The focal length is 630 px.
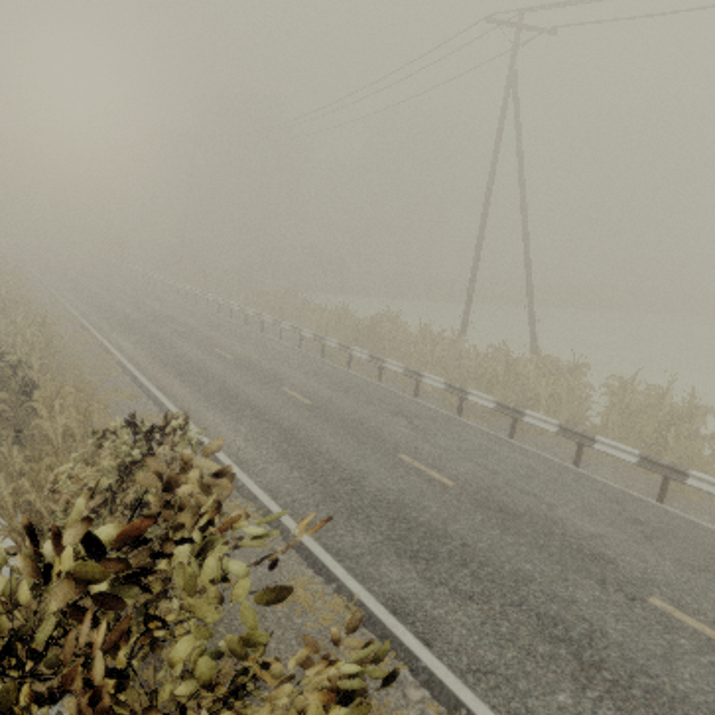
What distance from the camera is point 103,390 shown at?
17.4m

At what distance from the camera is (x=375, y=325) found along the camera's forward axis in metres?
24.9

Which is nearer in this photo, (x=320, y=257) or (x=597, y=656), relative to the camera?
(x=597, y=656)

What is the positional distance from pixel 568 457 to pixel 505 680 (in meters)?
9.43

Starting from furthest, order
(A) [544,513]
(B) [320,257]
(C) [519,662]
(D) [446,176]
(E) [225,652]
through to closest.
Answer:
(D) [446,176] → (B) [320,257] → (A) [544,513] → (C) [519,662] → (E) [225,652]

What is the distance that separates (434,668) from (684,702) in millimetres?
2598

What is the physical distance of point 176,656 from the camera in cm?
254

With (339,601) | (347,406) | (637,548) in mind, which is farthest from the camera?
(347,406)

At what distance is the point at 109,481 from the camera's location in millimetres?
6785

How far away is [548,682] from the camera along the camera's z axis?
6.95 meters

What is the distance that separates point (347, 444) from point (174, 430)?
6.74 metres

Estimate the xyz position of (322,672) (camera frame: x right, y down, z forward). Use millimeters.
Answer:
(-175, 1568, 2956)

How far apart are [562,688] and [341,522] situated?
432 centimetres

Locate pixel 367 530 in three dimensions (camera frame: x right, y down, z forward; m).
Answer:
(0.13, 2.84, 10.10)

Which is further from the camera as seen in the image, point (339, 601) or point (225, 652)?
point (339, 601)

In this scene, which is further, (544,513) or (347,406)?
(347,406)

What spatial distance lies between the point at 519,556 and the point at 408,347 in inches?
650

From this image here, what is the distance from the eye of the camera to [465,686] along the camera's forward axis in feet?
22.1
